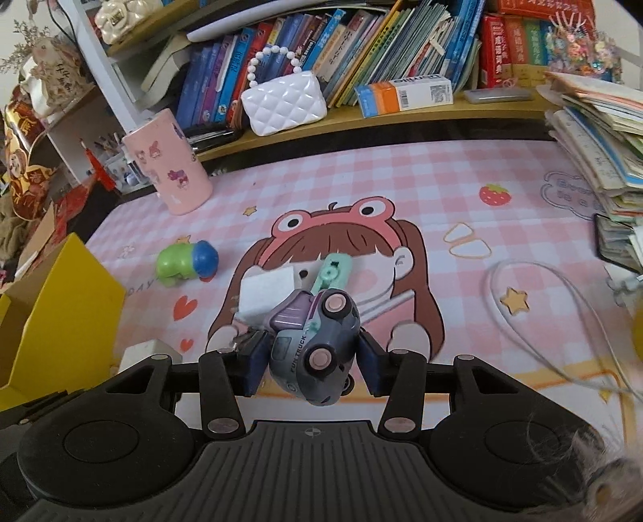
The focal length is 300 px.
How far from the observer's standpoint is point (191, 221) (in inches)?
16.90

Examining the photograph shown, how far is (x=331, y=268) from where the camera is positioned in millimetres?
255

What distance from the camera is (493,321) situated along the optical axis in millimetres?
195

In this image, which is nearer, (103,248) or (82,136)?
(103,248)

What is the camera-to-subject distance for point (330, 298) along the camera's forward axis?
132 mm

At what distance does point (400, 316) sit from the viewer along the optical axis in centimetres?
22.5

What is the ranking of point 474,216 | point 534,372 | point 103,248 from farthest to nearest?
point 103,248, point 474,216, point 534,372

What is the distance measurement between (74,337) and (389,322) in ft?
1.03

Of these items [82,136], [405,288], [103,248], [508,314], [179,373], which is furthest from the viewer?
[82,136]

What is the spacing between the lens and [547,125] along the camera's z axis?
0.30 meters

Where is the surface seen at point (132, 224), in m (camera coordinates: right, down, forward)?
(-0.351, -0.084, 0.513)

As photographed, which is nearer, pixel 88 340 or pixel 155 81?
pixel 88 340

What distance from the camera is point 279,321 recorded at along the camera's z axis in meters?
0.14

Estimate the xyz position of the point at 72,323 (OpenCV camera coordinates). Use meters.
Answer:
(-0.255, 0.060, 0.242)

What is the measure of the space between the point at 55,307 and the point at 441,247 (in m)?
0.39

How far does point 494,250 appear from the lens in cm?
23.5

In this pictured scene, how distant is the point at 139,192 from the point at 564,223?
0.84 meters

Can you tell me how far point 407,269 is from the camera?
252 millimetres

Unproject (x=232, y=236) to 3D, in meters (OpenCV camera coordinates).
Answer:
(-0.098, -0.038, 0.366)

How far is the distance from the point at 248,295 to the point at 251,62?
14.61 inches

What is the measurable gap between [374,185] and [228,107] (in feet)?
1.11

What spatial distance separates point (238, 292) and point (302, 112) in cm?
30.1
